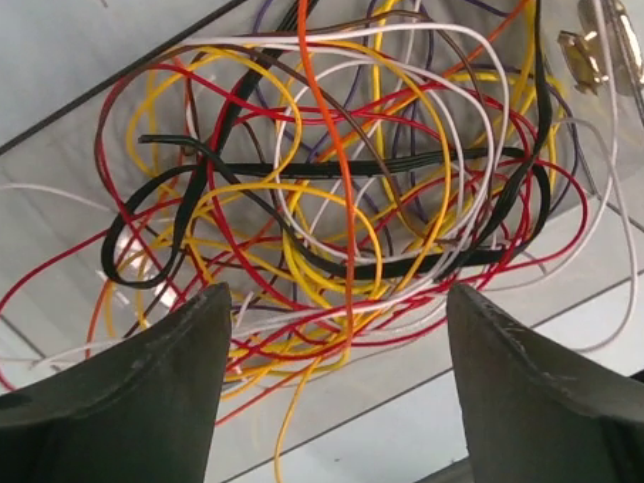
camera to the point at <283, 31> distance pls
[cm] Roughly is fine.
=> I'd estimate 21 centimetres.
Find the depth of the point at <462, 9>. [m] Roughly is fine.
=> 0.21 metres, roughly.
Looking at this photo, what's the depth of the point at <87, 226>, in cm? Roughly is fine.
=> Looks like 25 centimetres.
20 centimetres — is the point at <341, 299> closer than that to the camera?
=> Nope
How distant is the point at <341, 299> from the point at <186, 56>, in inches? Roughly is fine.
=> Roughly 5 inches in a straight line.
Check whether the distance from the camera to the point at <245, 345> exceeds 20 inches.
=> Nope
